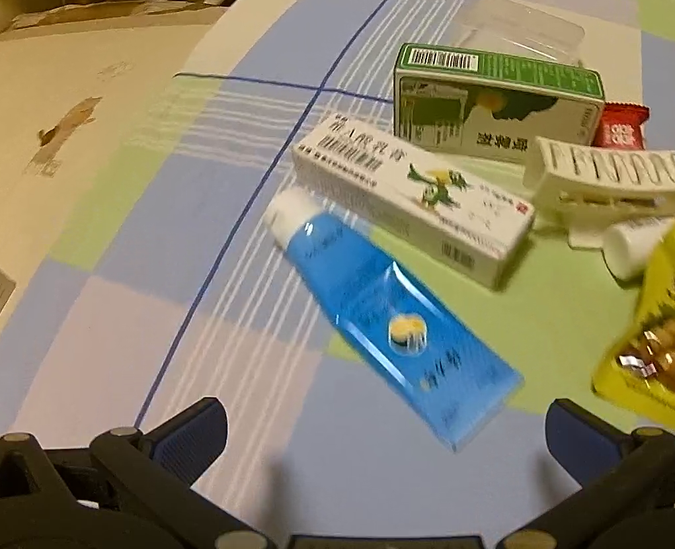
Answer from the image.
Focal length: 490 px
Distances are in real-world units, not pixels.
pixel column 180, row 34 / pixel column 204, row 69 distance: 674 mm.
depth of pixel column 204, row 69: 350 mm.
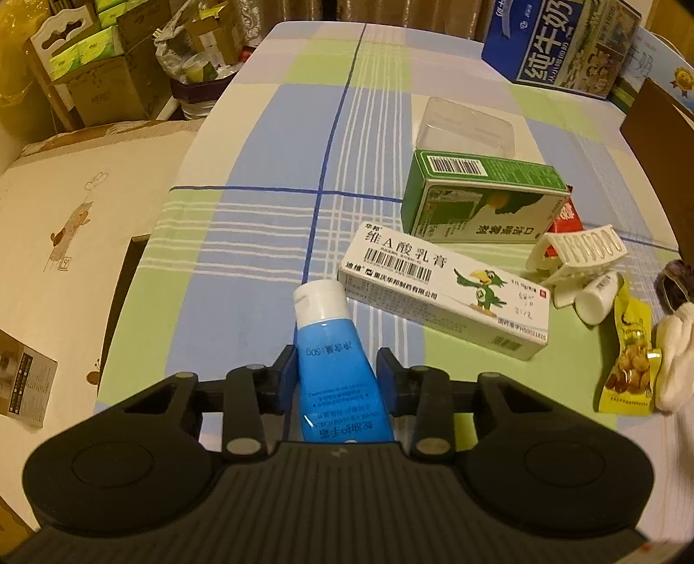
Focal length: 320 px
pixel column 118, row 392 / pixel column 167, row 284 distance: 78 mm.
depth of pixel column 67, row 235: 555 mm.
